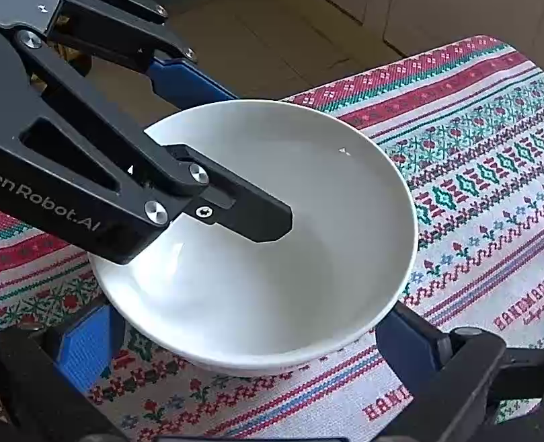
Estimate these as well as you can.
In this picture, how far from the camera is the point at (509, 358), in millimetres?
Roughly 87 mm
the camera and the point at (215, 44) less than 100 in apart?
Yep
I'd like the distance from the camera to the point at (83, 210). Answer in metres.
Roughly 0.110 m
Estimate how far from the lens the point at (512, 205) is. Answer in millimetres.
Roughly 240 mm
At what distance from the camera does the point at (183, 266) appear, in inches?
Roughly 6.3 in
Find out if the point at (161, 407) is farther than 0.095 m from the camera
Yep
